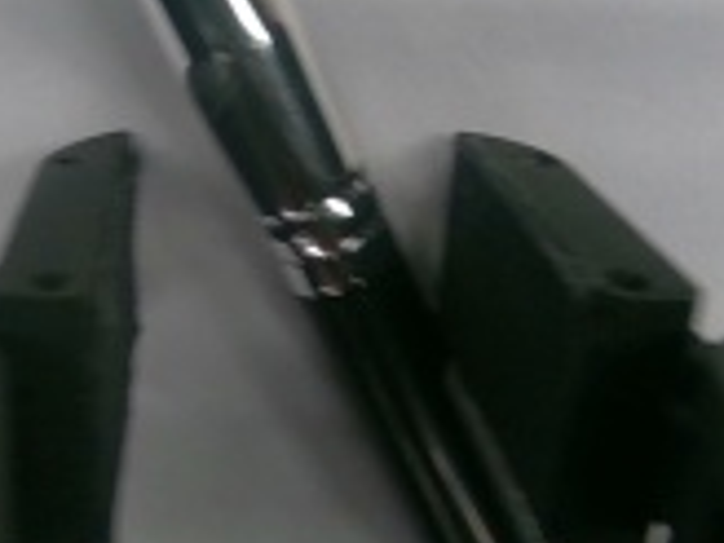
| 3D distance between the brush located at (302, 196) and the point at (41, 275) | 27 mm |
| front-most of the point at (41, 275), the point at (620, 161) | the point at (41, 275) |
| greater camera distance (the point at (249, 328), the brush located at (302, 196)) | the point at (249, 328) |
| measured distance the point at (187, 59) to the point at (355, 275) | 25 mm |
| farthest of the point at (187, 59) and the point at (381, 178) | the point at (381, 178) |
